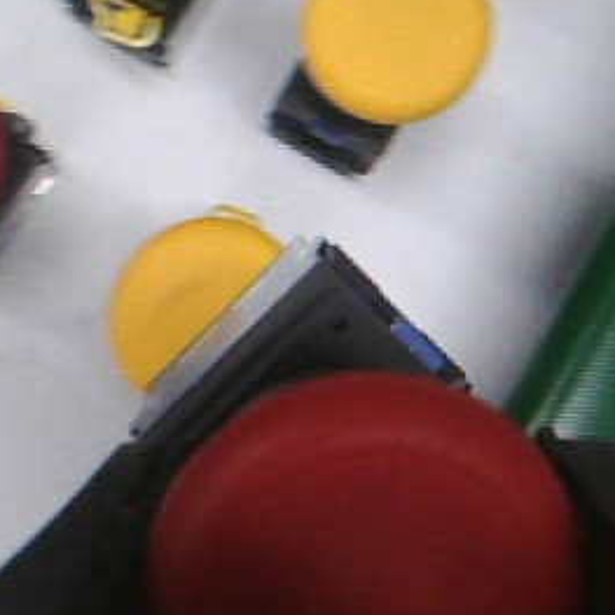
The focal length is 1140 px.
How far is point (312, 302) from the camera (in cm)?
13.2
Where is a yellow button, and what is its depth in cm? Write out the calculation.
Location: (396, 24)
Endpoints: (305, 26), (489, 26)
Size in the image = 489 - 305 = 184 px
Physical size: about 3.6 cm
Depth = focal length * physical size / size in the image = 1140 * 3.6 / 184 = 22.3 cm
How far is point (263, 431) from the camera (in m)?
0.10
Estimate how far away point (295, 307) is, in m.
0.13
